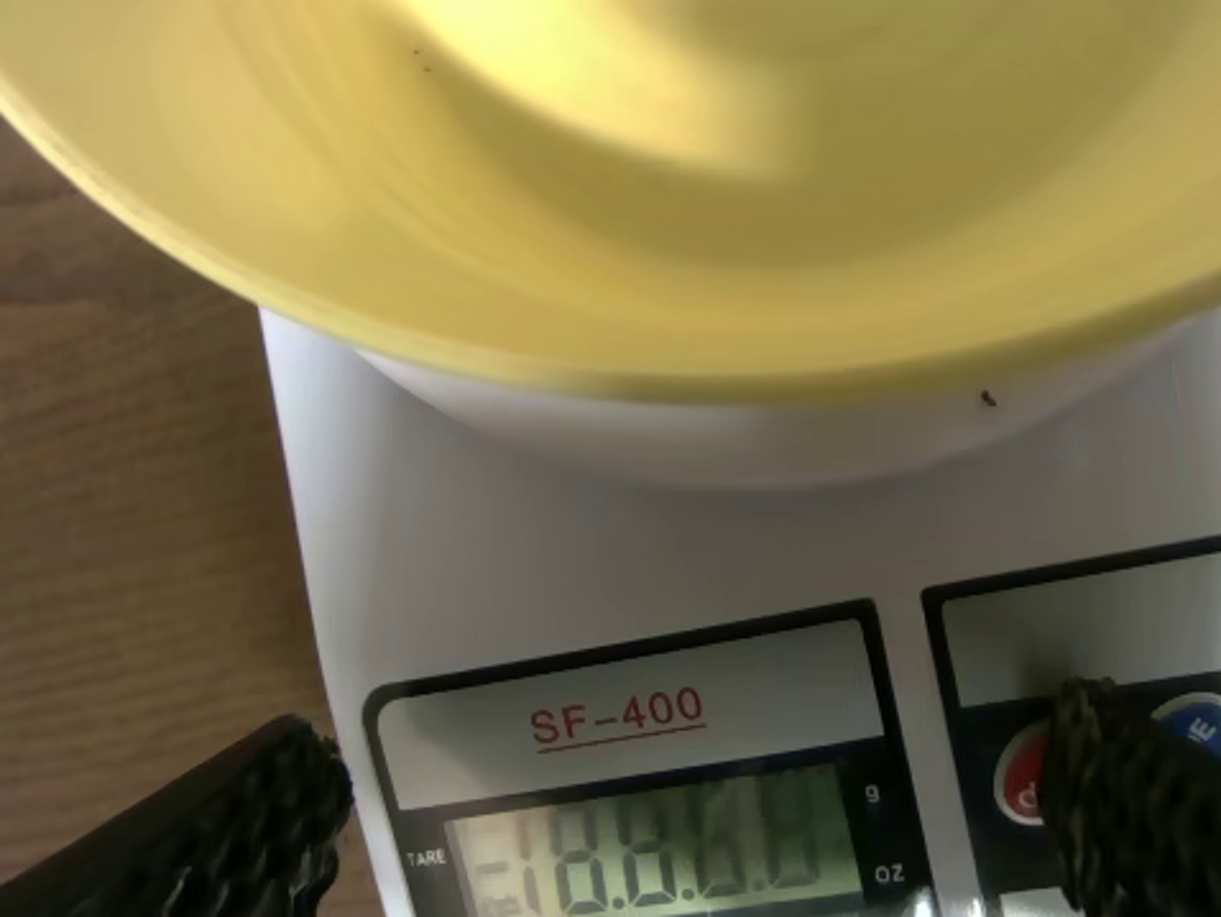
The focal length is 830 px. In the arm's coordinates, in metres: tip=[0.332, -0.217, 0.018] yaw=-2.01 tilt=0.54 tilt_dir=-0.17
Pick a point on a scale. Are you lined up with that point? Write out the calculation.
Scale: at (604, 575)
Spot straight below the gripper: (688, 741)
Error right in the image: about -0.010 m
Error up in the image: about 0.019 m
Image right, in the arm's axes = (cos(yaw), sin(yaw)) = (cos(-2.01), sin(-2.01)) = (-0.425, -0.905)
Image up, in the arm's axes = (-sin(yaw), cos(yaw)) = (0.905, -0.425)
Move = error right * image right + error up * image up = -0.010 * (-0.425, -0.905) + 0.019 * (0.905, -0.425) = (0.021, 0.001) m
Goal = tip + move = (0.332, -0.217) + (0.021, 0.001) = (0.353, -0.216) m
Length of the move = sqrt(0.021^2 + 0.001^2) = 0.021 m
Lined up (within 0.02 m)? 0.021 >= 0.02, so no
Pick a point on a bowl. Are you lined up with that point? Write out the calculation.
Bowl: at (627, 177)
Spot straight below the gripper: (688, 741)
Error right in the image: about -0.004 m
Error up in the image: about 0.062 m
Image right, in the arm's axes = (cos(yaw), sin(yaw)) = (cos(-2.01), sin(-2.01)) = (-0.425, -0.905)
Image up, in the arm's axes = (-sin(yaw), cos(yaw)) = (0.905, -0.425)
Move = error right * image right + error up * image up = -0.004 * (-0.425, -0.905) + 0.062 * (0.905, -0.425) = (0.058, -0.023) m
Goal = tip + move = (0.332, -0.217) + (0.058, -0.023) = (0.390, -0.240) m
Length of the move = sqrt(0.058^2 + (-0.023)^2) = 0.062 m
Lined up (within 0.02 m)? 0.062 >= 0.02, so no
